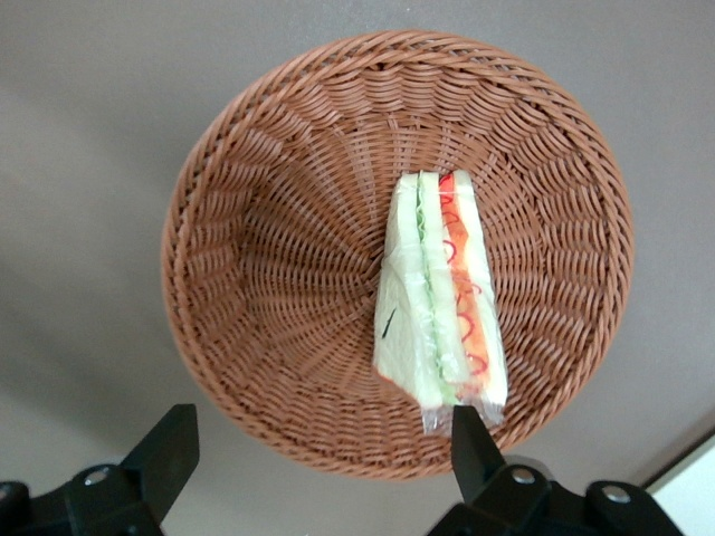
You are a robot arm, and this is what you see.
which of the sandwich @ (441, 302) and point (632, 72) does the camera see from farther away point (632, 72)
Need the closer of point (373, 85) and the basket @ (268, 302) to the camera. point (373, 85)
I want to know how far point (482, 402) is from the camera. 21.0 centimeters
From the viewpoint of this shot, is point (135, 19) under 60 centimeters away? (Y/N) Y
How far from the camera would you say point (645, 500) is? 9.4 centimeters
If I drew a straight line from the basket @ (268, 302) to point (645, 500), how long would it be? 25.9 centimeters
